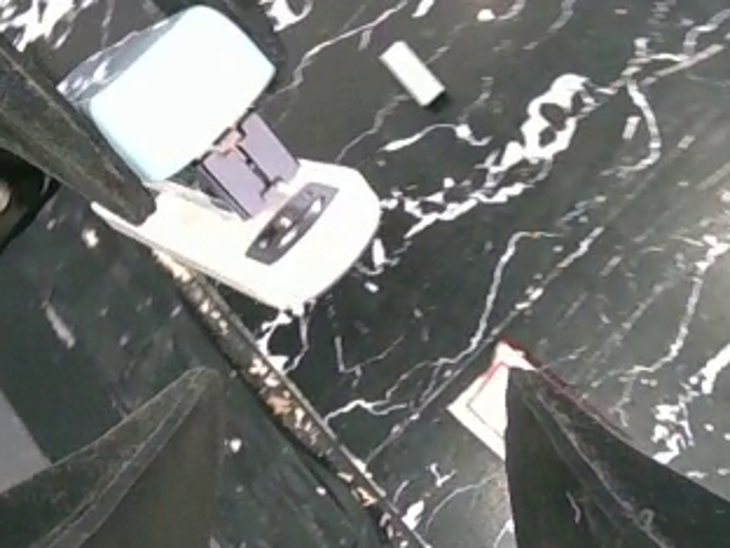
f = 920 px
Input: i need the depth for the point at column 281, row 535
A: 1465 millimetres
B: 812 millimetres
C: 450 millimetres
Output: C
Input: How far is the point at column 270, row 233 located from the point at column 590, row 338?
A: 185 millimetres
B: 129 millimetres
C: 266 millimetres
D: 382 millimetres
Output: C
Input: Compute the depth of the point at column 590, row 338 in camera coordinates.
A: 402 millimetres
B: 203 millimetres
Output: A
